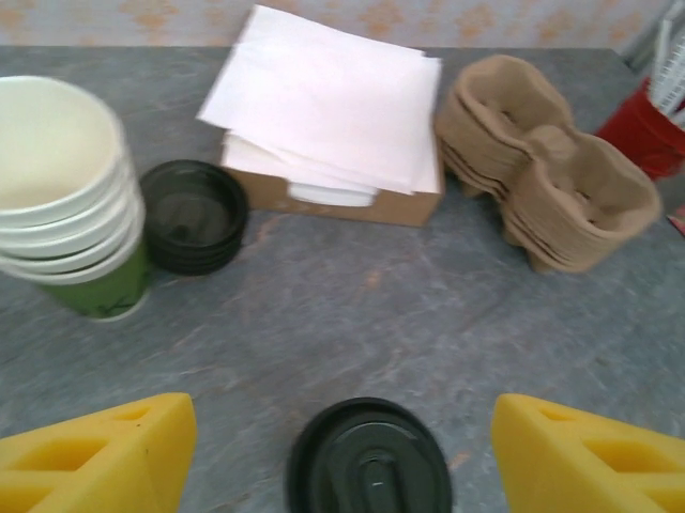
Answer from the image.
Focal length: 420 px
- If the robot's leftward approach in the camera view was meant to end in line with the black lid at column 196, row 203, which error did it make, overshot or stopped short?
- Stopped short
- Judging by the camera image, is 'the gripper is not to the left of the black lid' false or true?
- True
